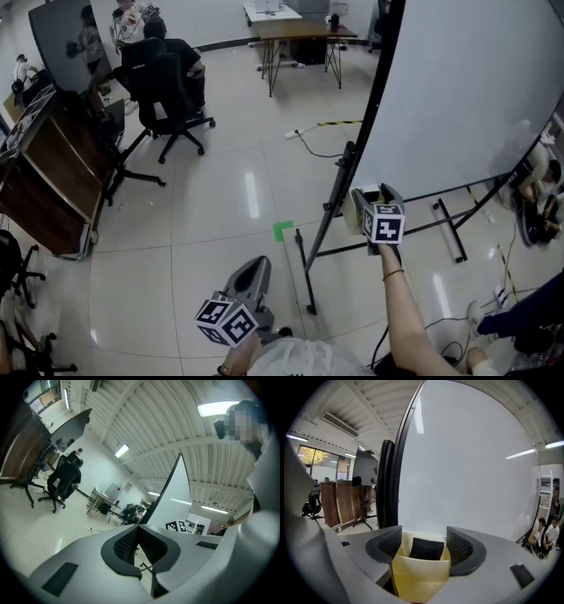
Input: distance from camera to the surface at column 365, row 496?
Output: 130.4 cm
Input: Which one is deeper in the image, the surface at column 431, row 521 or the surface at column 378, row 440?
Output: The surface at column 378, row 440
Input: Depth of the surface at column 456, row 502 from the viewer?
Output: 10.6 cm
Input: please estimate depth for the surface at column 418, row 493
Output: 11.1 cm
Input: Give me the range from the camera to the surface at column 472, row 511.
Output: 10.4 cm
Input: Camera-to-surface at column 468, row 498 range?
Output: 10.3 cm
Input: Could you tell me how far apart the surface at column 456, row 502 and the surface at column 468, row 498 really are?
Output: 2.4 cm
